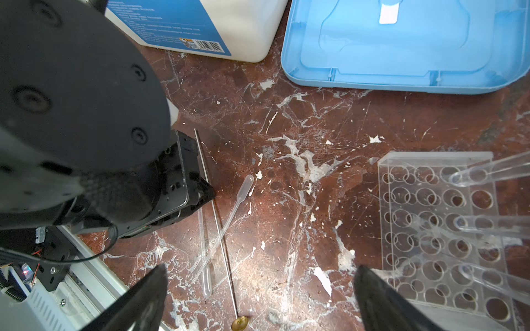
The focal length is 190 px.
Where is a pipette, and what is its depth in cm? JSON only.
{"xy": [249, 179], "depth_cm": 25.0}
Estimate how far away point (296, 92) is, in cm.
25.4
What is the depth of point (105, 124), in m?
0.063
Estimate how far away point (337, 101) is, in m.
0.236
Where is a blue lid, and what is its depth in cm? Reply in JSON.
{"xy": [437, 46], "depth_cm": 20.9}
